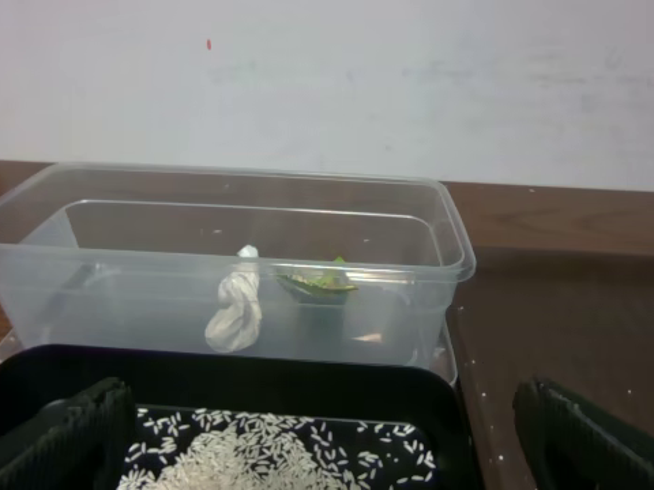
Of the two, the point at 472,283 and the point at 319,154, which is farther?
the point at 319,154

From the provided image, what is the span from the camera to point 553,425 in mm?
79

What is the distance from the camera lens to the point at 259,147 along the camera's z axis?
0.605m

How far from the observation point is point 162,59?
0.553 meters

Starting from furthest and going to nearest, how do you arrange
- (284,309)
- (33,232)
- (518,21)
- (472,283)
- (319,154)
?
1. (319,154)
2. (518,21)
3. (472,283)
4. (33,232)
5. (284,309)

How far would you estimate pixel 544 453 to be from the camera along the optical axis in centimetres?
8.2

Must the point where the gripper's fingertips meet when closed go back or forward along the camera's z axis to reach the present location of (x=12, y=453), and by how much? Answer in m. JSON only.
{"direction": "back", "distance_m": 0.032}

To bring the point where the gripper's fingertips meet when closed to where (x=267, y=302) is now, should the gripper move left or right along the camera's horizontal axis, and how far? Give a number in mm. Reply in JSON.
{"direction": "left", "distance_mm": 33}

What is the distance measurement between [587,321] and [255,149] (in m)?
0.442

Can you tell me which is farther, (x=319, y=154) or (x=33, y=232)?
(x=319, y=154)

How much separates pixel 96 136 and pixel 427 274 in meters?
0.554

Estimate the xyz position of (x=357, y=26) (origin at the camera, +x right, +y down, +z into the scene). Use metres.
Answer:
(0.036, -0.257, 0.519)

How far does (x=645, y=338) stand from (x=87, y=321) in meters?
0.410

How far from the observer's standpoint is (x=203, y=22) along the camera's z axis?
52.9cm

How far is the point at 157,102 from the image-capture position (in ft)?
1.911

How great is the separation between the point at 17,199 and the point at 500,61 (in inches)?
20.32

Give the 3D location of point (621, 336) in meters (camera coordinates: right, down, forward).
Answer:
(0.233, 0.073, 0.349)

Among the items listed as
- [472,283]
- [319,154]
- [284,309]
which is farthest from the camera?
[319,154]

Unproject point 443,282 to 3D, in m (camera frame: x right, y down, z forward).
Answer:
(0.066, 0.021, 0.250)

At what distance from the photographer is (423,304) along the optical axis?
261 millimetres

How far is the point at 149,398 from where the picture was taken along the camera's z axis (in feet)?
0.922

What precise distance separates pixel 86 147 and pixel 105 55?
13.7 cm

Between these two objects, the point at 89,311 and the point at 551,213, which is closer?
the point at 89,311

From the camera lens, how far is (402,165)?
1.981 ft

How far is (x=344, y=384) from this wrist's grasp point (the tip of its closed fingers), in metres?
0.181

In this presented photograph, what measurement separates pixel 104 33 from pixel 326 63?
278mm

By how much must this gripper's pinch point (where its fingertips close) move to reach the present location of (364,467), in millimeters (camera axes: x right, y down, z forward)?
(23, 93, 155)
